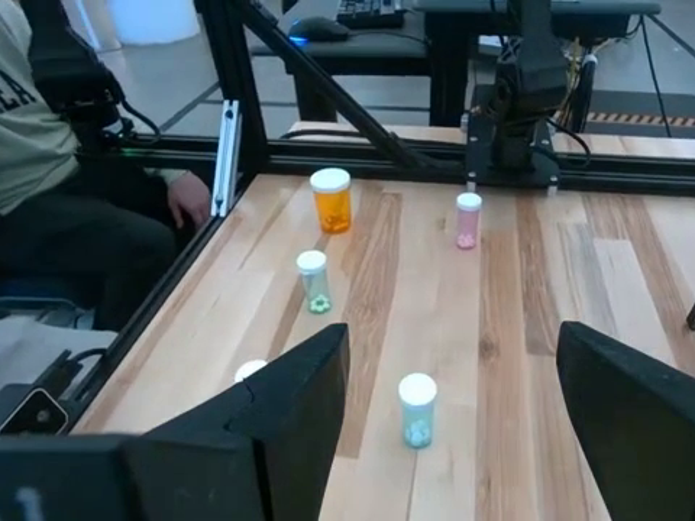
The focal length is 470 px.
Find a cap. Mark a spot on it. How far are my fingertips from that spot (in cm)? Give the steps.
Where the fingertips would meet: pixel (457, 341), depth ≈ 10.9 cm
Cap: pixel (329, 180), depth ≈ 53.7 cm
Ahead = object depth - fingertip depth = 53.7 - 10.9 = 42.8 cm
Right of the fingertips ≈ -10.6 cm
Down from the fingertips ≈ -11.2 cm
Straight-line distance = sqrt(ahead^2 + right^2 + down^2) = sqrt(42.8^2 + (-10.6)^2 + (-11.2)^2) = 45.5 cm
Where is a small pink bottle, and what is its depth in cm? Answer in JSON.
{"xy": [468, 200], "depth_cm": 50.9}
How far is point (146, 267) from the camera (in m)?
0.819
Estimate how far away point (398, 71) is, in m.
0.964
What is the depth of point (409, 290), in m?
0.491
